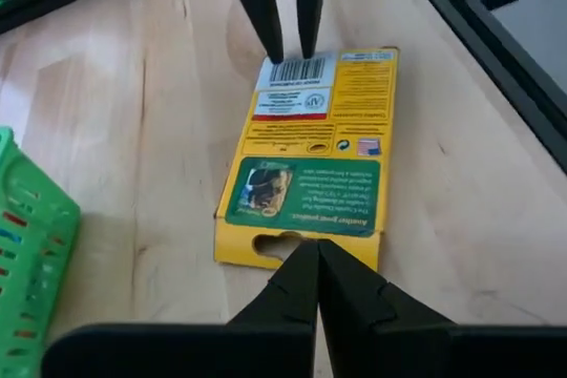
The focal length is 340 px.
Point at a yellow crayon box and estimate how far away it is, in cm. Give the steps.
Position in the image: (309, 147)
Edges: (235, 152), (389, 162)
Size in pixels = sqrt((389 - 235)^2 + (162 - 152)^2) = 154 px
Real size: about 7.3 cm
Depth = focal length * real size / size in pixels = 340 * 7.3 / 154 = 16.1 cm
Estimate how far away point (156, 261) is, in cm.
16.0
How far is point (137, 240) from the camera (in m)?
0.168
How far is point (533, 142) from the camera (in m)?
0.138
